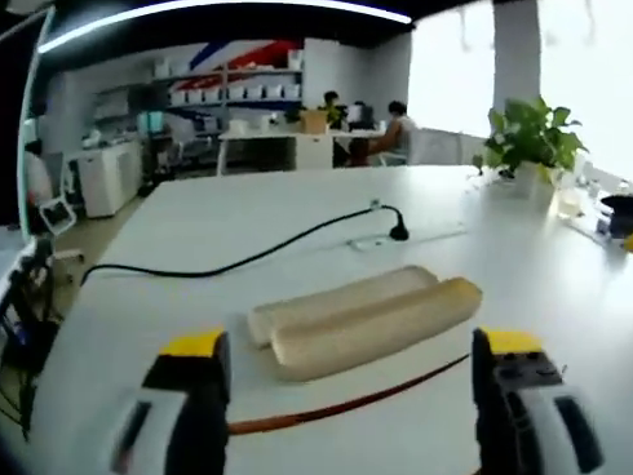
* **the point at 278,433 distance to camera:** 15.9 centimeters.
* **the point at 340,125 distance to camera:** 304.6 centimeters.
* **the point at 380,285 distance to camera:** 32.8 centimeters.
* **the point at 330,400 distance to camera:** 18.8 centimeters.
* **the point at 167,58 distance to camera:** 354.2 centimeters.
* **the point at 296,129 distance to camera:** 282.3 centimeters.
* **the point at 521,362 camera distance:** 6.9 centimeters.
